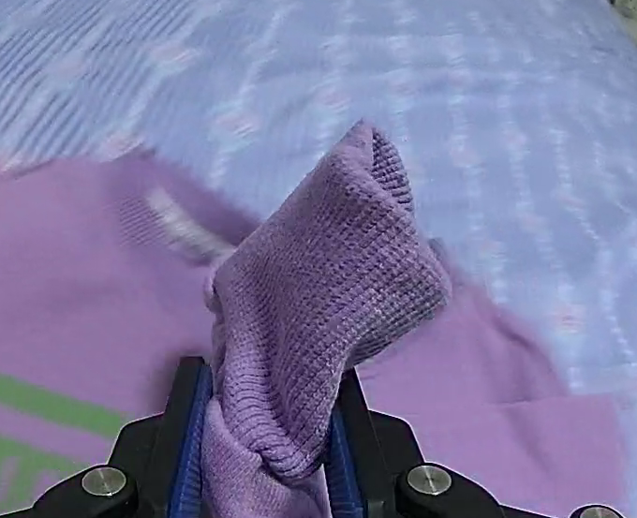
From the camera, how far is the spot at <605, 30>? Round it.
34 inches

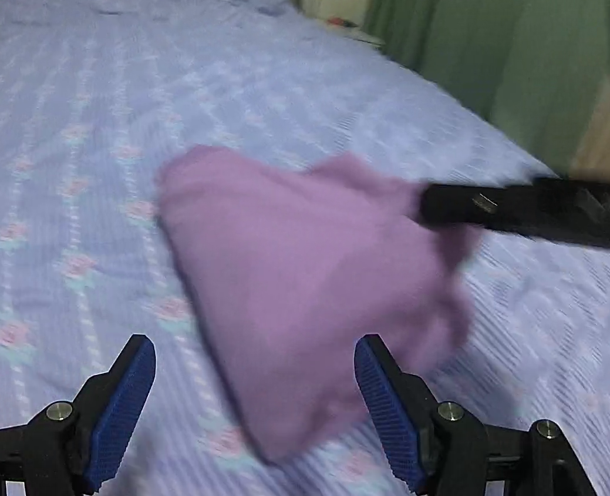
From the camera, how far is the spot at <307, 244>? Round it.
8 inches

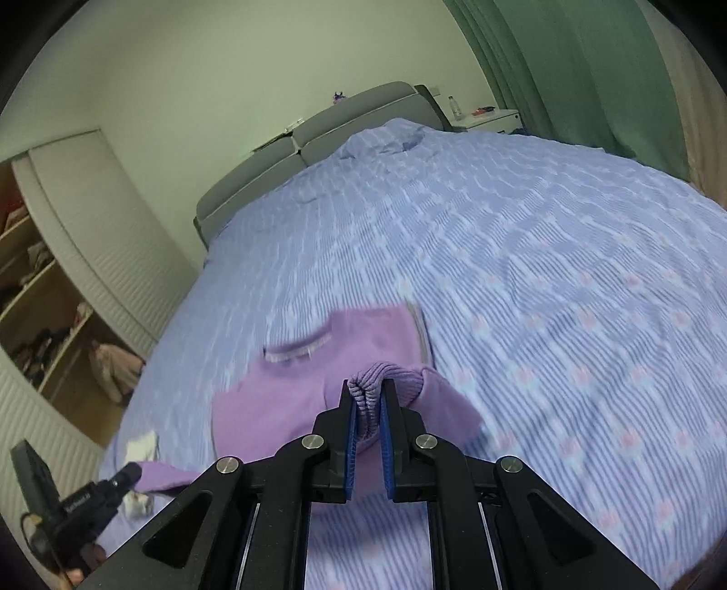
From the camera, how far is the spot at <410, 384>? Round it.
5 inches

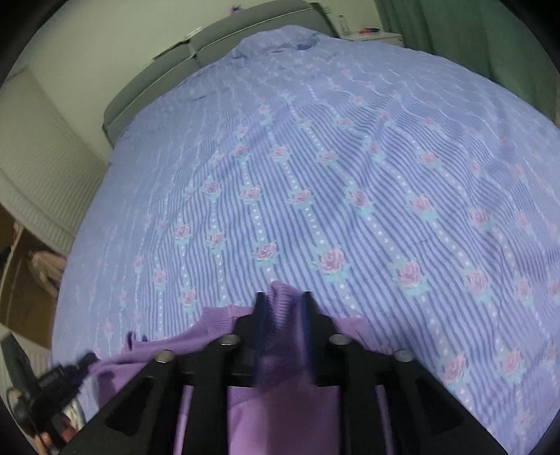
From the camera, how far is the spot at <132, 191>? Round it.
17 inches

